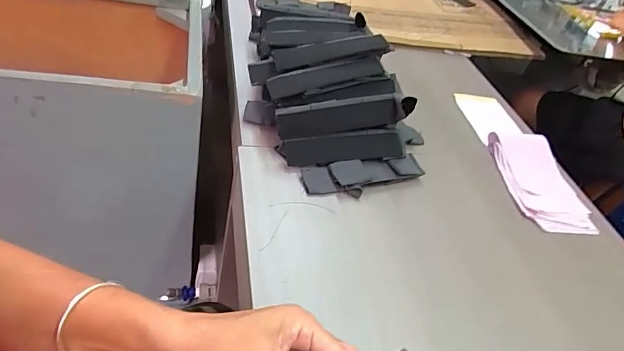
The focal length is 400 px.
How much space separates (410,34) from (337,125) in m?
0.547

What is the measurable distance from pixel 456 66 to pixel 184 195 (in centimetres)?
70.6

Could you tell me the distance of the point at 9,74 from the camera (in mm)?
605

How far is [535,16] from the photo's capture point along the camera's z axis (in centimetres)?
143.2

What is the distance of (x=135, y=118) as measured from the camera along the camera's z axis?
66.9 centimetres

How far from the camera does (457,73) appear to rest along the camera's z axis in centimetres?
95.5

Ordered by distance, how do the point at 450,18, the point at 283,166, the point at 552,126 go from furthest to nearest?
the point at 552,126 → the point at 450,18 → the point at 283,166

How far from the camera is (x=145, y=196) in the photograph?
735mm

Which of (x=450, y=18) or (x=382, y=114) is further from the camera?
(x=450, y=18)

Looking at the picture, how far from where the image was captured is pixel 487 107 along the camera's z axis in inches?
33.06

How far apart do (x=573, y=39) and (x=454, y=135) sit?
0.996m

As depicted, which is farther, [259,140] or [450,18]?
[450,18]

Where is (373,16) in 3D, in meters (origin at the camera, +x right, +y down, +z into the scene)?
(0.156, -0.407, 1.029)

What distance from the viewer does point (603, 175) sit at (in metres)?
1.124

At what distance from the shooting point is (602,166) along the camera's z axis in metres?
1.122

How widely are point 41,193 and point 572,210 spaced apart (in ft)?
2.923

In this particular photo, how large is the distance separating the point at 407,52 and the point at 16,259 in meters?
0.886

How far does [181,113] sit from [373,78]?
1.062ft

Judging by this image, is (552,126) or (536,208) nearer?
(536,208)

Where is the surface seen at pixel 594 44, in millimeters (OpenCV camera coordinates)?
(845, -395, 1237)

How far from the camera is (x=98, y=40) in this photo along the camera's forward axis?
955 mm

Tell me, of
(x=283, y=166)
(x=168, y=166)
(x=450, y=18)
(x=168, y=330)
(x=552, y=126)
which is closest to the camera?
(x=168, y=330)

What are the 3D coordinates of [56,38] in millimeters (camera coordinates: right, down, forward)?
(-616, -331, 941)
